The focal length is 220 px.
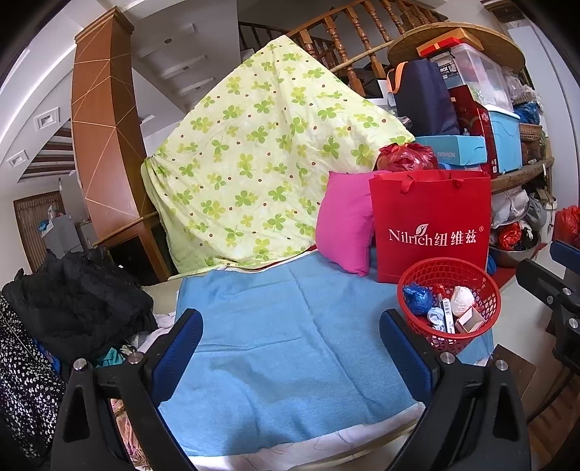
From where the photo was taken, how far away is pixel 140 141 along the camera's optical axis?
3.716ft

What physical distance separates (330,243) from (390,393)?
1.951ft

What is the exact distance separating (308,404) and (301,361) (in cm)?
12.9

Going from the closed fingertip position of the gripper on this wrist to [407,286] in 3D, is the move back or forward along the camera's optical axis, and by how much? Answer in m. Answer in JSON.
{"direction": "forward", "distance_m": 0.282}

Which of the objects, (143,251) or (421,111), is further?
(143,251)

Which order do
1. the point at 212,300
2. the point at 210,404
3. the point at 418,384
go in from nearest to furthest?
1. the point at 418,384
2. the point at 210,404
3. the point at 212,300

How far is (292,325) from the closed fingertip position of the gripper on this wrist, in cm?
51.5

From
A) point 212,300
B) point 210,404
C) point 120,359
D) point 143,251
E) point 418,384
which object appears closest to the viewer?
point 418,384

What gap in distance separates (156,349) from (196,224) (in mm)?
1184

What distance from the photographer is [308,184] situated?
1.136 metres

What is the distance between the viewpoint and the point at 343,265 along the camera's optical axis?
0.795m

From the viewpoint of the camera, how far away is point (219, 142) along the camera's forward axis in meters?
1.161

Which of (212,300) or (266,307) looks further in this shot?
(212,300)

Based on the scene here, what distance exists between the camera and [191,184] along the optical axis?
1180mm

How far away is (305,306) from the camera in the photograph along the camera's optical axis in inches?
26.58

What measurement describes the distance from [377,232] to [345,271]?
255mm

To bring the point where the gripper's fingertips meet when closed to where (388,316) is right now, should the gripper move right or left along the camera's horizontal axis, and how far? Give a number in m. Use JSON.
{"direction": "right", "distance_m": 0.051}

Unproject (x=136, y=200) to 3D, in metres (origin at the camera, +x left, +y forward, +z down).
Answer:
(0.852, 1.004, -0.267)

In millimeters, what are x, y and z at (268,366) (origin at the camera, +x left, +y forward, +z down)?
(53, 492, 290)

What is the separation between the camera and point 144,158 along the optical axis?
117.6cm

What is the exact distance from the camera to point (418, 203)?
1.509 ft

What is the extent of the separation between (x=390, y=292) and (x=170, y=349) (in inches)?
25.41

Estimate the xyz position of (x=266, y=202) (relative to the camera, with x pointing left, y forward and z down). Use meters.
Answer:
(0.130, 1.261, -0.264)

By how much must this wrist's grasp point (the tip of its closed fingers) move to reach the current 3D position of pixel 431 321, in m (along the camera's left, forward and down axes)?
(-0.272, 0.215, 0.104)

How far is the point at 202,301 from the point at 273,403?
23.34 inches

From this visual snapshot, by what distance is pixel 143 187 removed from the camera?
3.655ft

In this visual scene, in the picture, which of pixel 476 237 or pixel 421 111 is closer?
pixel 476 237
